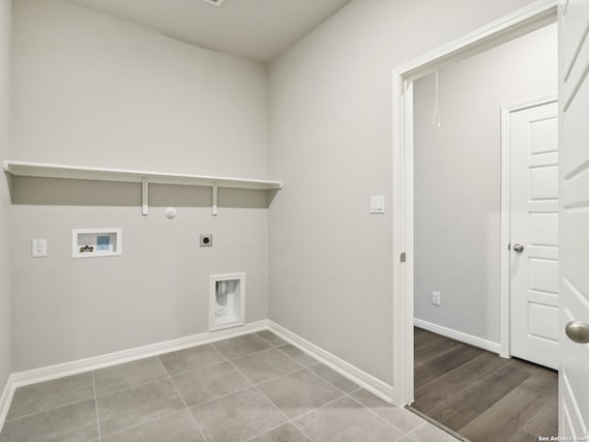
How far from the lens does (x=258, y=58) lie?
3.18 m

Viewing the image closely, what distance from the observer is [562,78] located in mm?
1140

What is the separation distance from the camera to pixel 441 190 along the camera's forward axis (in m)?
3.14

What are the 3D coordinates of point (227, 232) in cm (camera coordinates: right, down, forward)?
(-64, 11, 309)

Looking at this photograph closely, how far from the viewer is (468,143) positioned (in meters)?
2.90

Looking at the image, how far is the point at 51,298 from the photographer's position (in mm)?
2317

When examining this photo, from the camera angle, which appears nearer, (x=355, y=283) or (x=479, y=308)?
(x=355, y=283)

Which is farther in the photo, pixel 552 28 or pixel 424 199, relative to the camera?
pixel 424 199

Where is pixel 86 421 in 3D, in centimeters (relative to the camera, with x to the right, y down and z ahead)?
(-117, 113, 182)

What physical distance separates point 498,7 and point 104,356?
3312mm

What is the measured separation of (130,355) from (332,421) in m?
1.71

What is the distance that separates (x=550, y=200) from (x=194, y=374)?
2.94 meters

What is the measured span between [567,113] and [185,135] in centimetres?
262

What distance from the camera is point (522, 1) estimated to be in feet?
4.65

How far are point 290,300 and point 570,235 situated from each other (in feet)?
7.55

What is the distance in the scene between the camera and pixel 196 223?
2909mm

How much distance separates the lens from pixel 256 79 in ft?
10.7

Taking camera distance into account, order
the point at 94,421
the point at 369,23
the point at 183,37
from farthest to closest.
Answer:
the point at 183,37 → the point at 369,23 → the point at 94,421

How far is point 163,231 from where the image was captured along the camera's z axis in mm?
2746

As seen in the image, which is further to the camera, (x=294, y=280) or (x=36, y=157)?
(x=294, y=280)

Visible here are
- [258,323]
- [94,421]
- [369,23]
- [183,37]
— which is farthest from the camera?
[258,323]

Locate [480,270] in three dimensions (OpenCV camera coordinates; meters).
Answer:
(1.64, 0.44, 2.82)

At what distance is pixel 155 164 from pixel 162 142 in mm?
196
